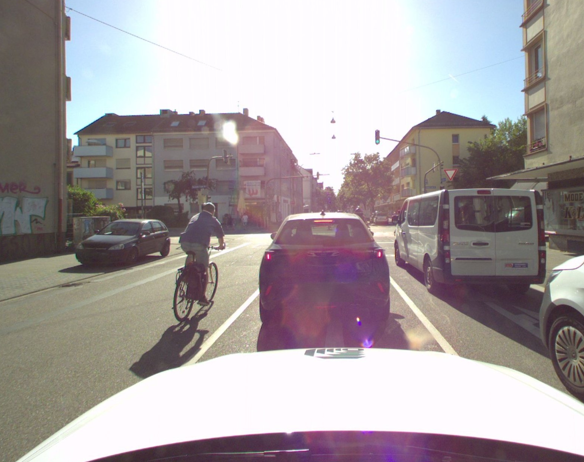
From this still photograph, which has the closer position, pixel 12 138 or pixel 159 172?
pixel 12 138

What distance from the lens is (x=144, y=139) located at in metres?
52.1

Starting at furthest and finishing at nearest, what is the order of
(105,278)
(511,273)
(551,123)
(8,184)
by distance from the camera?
1. (8,184)
2. (551,123)
3. (105,278)
4. (511,273)

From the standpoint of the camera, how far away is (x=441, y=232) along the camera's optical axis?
20.0 feet

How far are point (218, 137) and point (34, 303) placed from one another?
4329cm

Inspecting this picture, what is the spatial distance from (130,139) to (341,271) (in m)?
51.5

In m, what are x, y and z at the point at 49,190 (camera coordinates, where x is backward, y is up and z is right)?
(-15.04, 1.60, -9.20)

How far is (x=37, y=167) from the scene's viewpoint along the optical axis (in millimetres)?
14439

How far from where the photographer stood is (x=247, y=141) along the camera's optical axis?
47.8m

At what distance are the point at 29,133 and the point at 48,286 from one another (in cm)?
787

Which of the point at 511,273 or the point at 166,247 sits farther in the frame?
the point at 166,247

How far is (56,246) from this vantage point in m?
15.5

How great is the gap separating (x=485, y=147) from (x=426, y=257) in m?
35.6

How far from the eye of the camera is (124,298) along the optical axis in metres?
7.20

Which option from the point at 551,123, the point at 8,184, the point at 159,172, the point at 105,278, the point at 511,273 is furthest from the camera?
the point at 159,172

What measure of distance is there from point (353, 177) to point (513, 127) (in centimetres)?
2269

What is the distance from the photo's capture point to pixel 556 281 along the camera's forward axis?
3.11 metres

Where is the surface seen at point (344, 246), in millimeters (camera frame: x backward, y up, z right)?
(-4670, -187, 706)

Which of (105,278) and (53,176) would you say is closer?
(105,278)

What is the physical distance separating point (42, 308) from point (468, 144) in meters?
47.5

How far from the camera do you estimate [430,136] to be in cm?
4457

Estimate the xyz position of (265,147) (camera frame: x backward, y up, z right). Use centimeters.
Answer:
(-4731, 1083, -307)

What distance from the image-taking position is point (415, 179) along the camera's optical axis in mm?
46006
